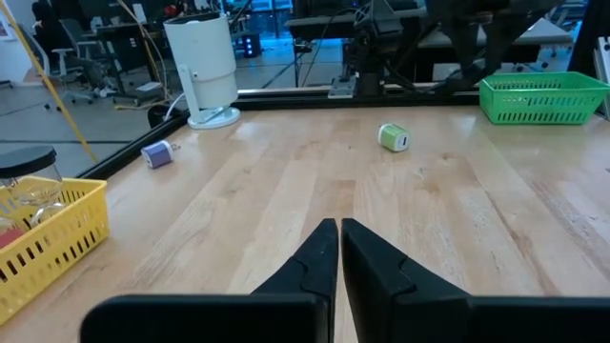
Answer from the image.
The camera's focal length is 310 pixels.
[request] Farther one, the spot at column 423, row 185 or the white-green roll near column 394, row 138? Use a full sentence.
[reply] Checking the spot at column 423, row 185 against the white-green roll near column 394, row 138, the farther from the camera turns out to be the white-green roll near column 394, row 138.
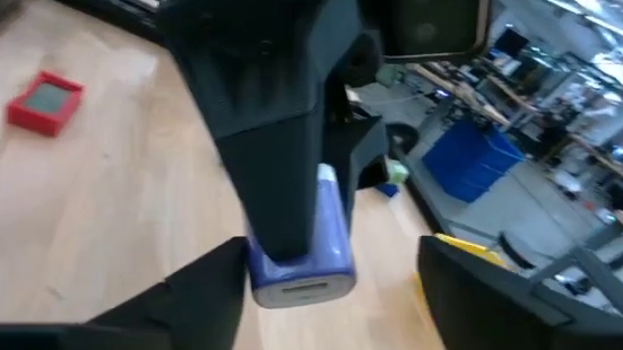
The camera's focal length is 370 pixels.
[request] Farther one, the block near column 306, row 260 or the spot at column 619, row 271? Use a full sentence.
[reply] Checking the block near column 306, row 260 against the spot at column 619, row 271, the farther from the camera turns out to be the spot at column 619, row 271.
